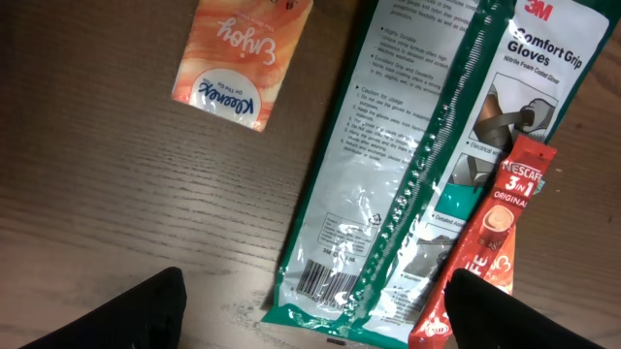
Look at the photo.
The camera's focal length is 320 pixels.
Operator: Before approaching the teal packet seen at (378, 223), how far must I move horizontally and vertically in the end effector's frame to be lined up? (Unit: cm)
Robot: Right by 4.3 centimetres, down by 4.4 centimetres.
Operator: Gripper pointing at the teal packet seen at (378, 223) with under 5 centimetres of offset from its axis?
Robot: no
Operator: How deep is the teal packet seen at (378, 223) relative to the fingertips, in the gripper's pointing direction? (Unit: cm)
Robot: About 9.6 centimetres.
